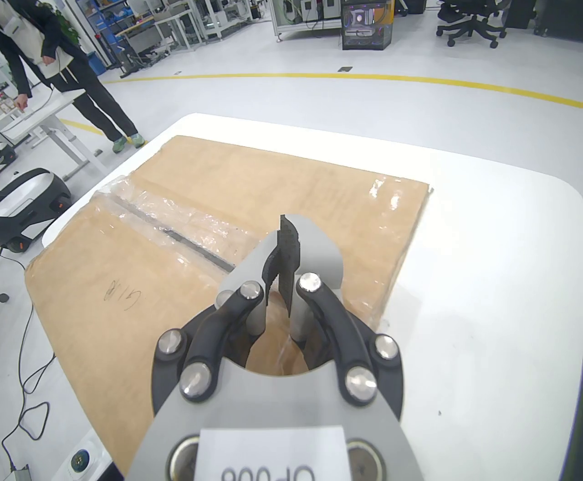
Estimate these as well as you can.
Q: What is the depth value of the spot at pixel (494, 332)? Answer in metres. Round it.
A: 0.2 metres.
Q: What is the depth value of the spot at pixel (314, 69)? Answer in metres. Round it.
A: 2.1 metres.
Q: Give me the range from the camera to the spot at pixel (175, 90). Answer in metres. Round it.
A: 2.8 metres.
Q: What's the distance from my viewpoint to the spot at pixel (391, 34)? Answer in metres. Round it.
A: 2.0 metres.
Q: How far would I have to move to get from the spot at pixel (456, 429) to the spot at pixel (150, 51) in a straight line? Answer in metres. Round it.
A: 6.2 metres.
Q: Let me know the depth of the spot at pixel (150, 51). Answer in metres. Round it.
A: 4.1 metres.
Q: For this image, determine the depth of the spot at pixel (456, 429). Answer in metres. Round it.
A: 0.2 metres.
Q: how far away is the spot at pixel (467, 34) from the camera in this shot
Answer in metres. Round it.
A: 1.8 metres.
